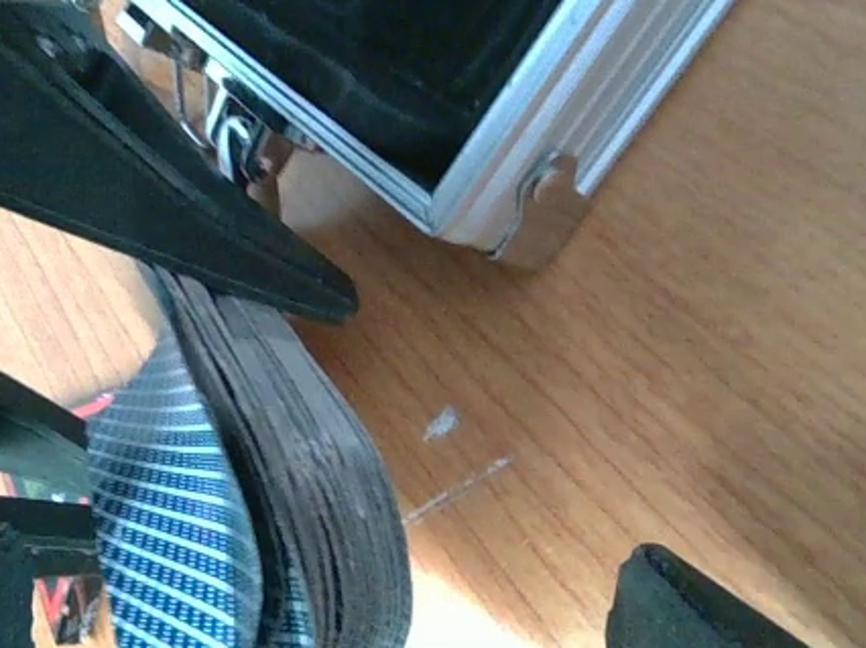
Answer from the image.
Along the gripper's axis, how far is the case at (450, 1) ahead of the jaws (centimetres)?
8.3 centimetres.
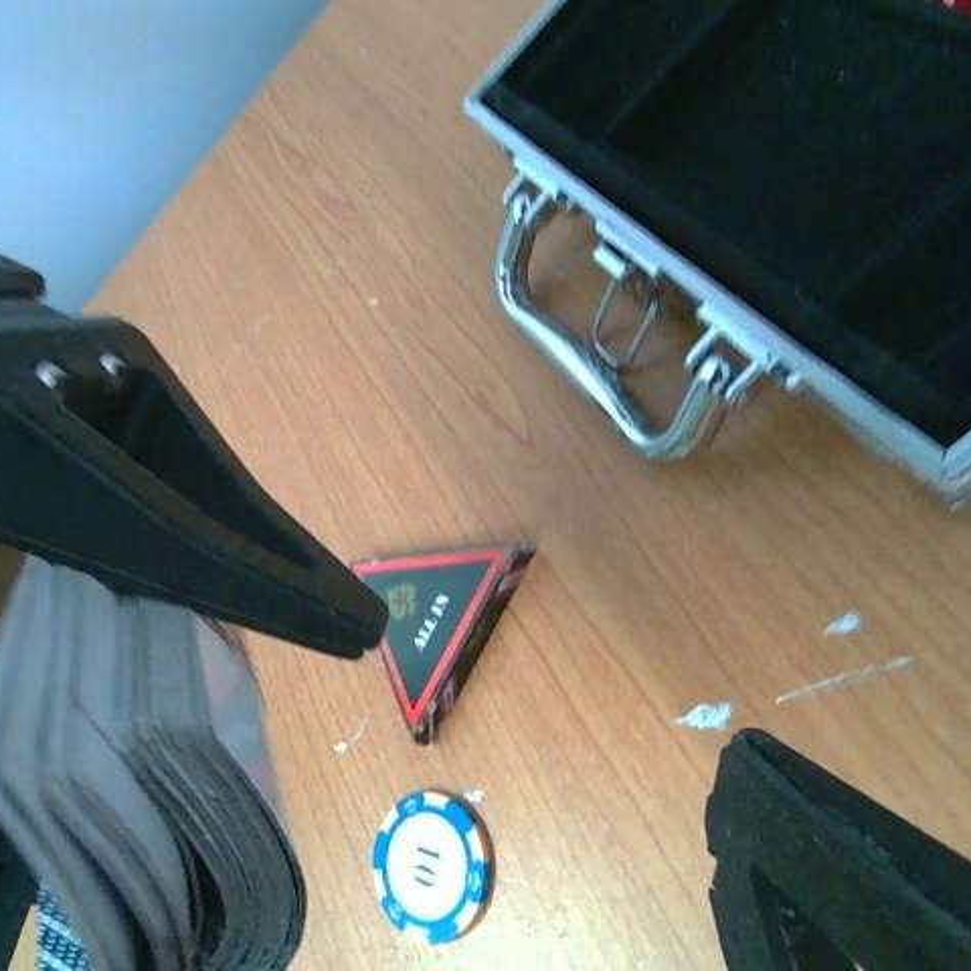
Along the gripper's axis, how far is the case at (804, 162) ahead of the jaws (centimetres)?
16.6 centimetres.
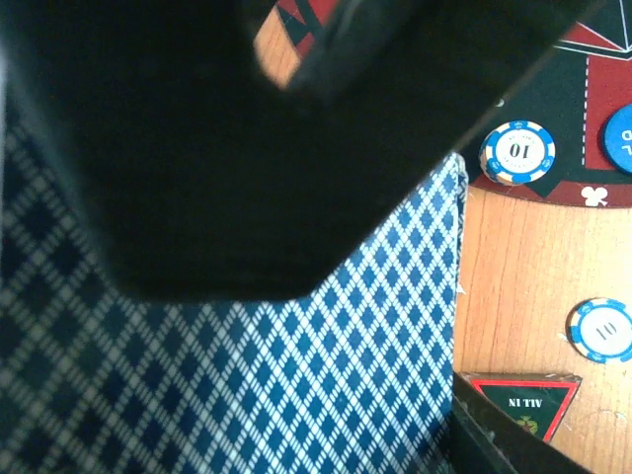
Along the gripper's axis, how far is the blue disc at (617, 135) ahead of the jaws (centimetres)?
17.9 centimetres.
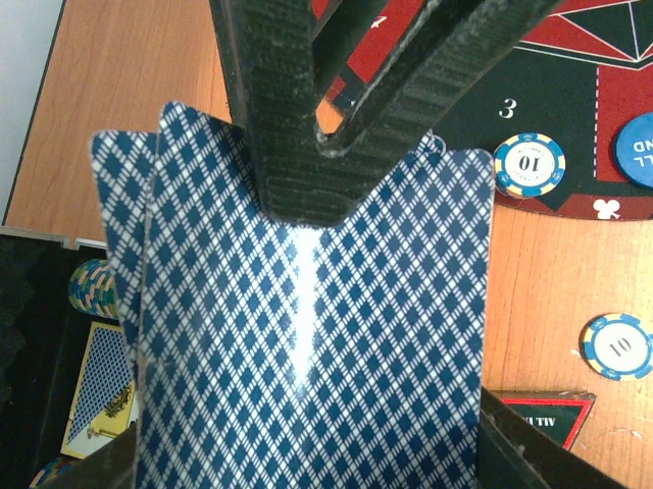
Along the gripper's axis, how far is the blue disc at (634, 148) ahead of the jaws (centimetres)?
17.9 centimetres.
